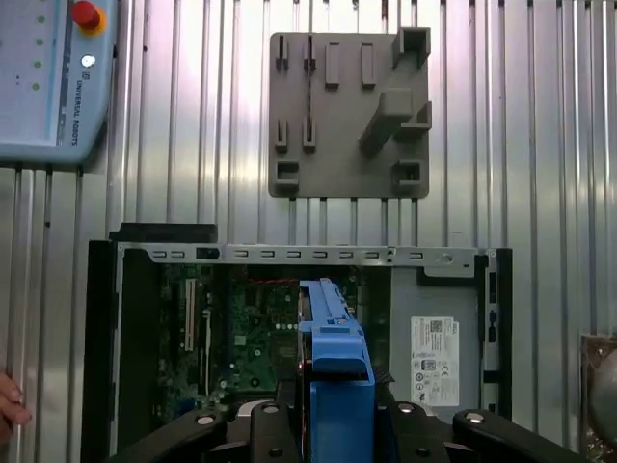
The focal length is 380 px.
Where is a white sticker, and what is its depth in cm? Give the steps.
Location: (433, 358)
Edges: (434, 316), (434, 406)
Apparent size = 406 - 316 = 90 px
True size ≈ 7.8 cm
Depth = focal length · true size / apparent size = 380 · 7.8 / 90 = 32.9 cm
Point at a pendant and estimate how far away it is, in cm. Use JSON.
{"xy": [47, 78], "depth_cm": 46.8}
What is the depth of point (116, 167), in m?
0.500
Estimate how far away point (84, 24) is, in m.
0.449
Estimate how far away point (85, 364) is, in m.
0.314
